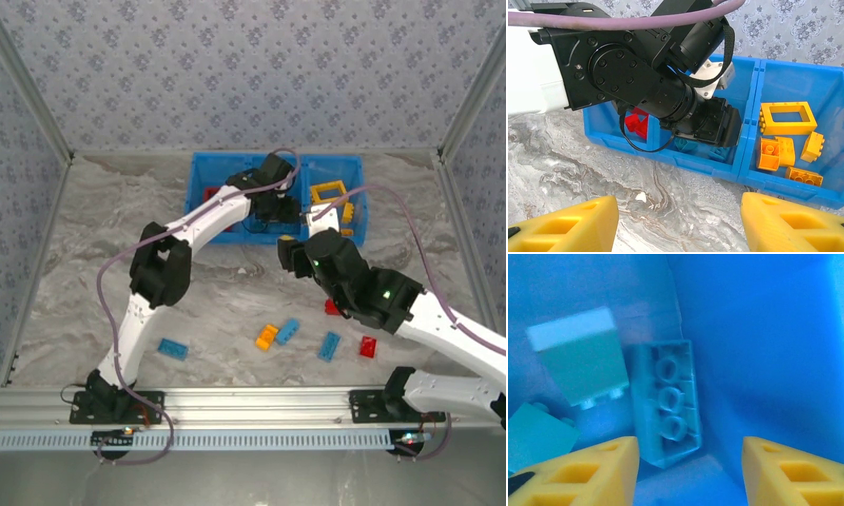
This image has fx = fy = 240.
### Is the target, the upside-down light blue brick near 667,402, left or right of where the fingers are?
Left

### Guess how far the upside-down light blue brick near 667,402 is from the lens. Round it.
0.13 meters

